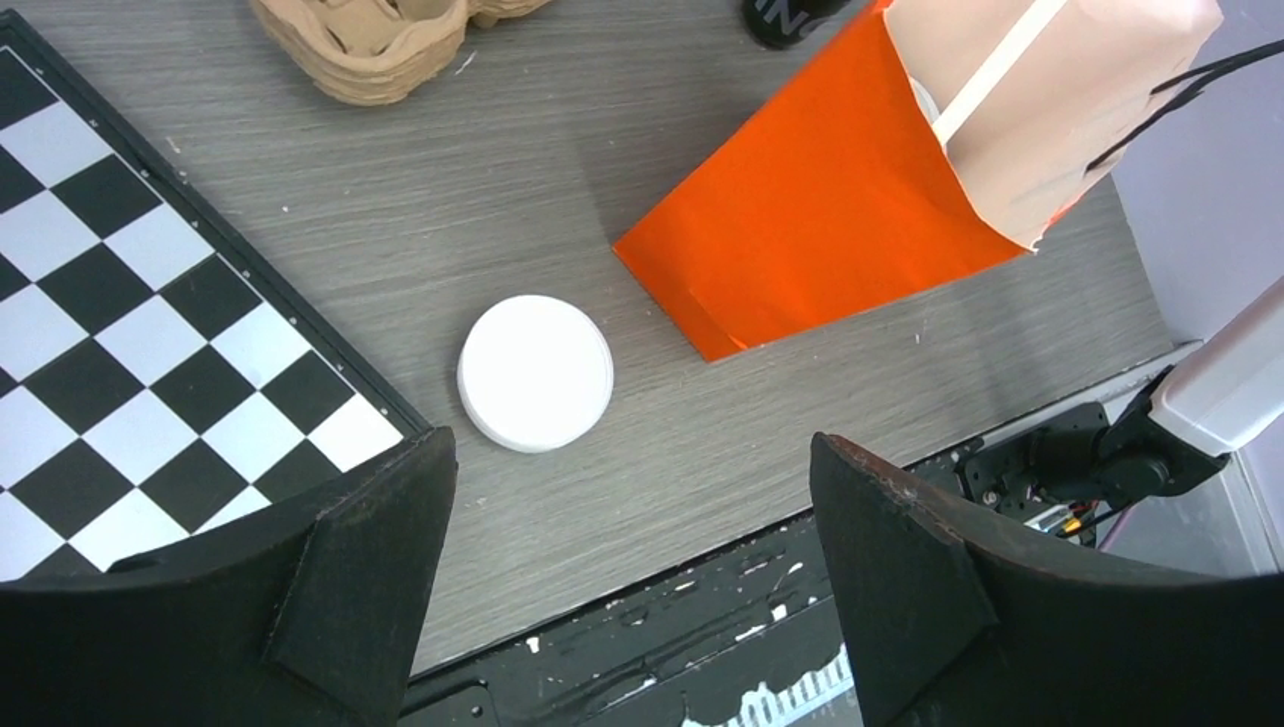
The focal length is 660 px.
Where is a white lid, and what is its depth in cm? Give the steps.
Location: (536, 371)
Edge pixels: (480, 319), (589, 428)
Size in the image = √((589 - 480)² + (428 - 319)²) = 154 px
Physical size ≈ 9.1 cm
Depth = focal length · physical size / size in the image = 660 · 9.1 / 154 = 39.0 cm
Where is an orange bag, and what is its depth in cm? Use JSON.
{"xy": [822, 223], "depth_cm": 31.2}
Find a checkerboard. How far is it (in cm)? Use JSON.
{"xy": [190, 408], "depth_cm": 33.9}
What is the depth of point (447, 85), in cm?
44.4
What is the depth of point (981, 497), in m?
0.551
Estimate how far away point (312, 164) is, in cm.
40.2
